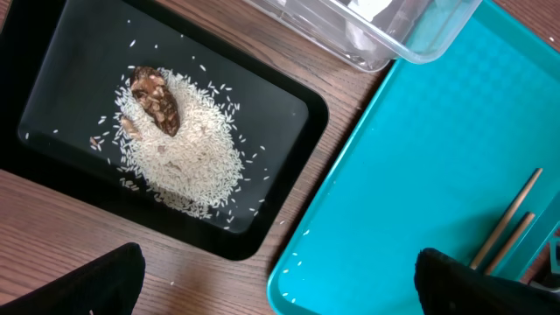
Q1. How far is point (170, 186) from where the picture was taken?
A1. 11.6 inches

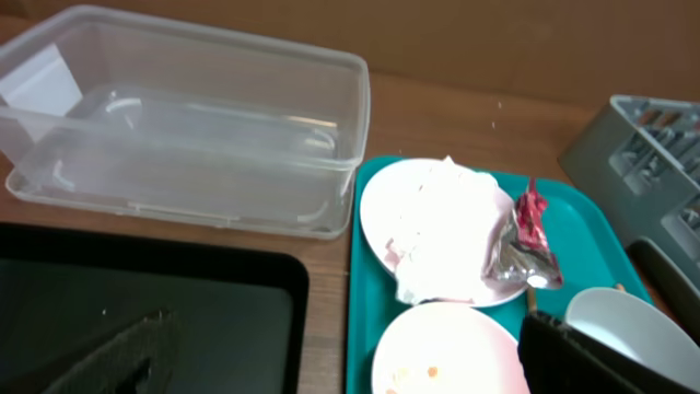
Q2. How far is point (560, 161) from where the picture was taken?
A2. 20.3 inches

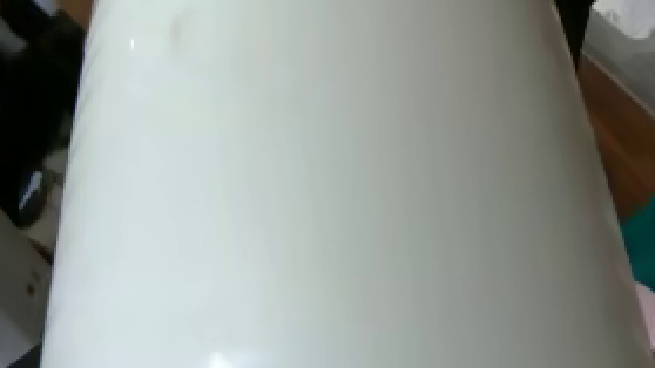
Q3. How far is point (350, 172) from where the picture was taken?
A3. 2.5 inches

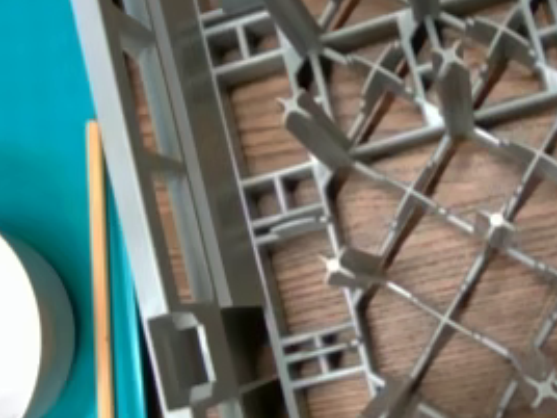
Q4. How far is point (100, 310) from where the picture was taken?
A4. 12.7 inches

